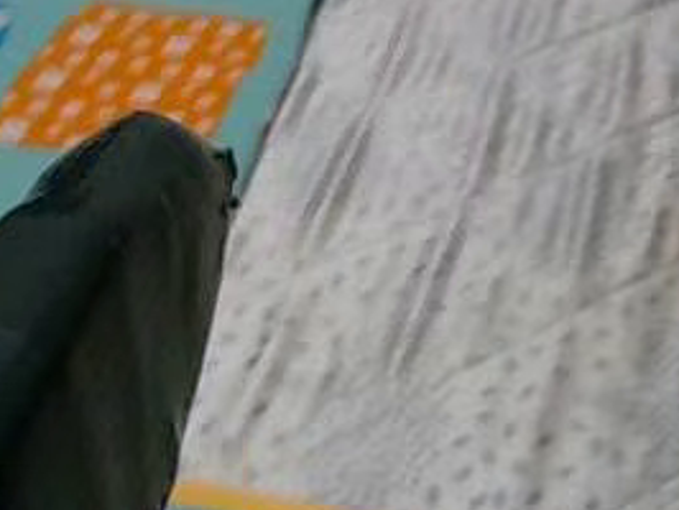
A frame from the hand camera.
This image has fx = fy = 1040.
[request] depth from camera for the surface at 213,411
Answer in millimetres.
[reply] 491
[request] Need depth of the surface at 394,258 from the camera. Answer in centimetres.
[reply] 54.3
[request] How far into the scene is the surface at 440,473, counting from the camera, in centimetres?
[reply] 46.3
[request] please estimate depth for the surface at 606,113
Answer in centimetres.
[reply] 60.7
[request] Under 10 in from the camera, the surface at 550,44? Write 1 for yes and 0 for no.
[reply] 0
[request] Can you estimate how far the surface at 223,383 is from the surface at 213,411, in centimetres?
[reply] 1.5
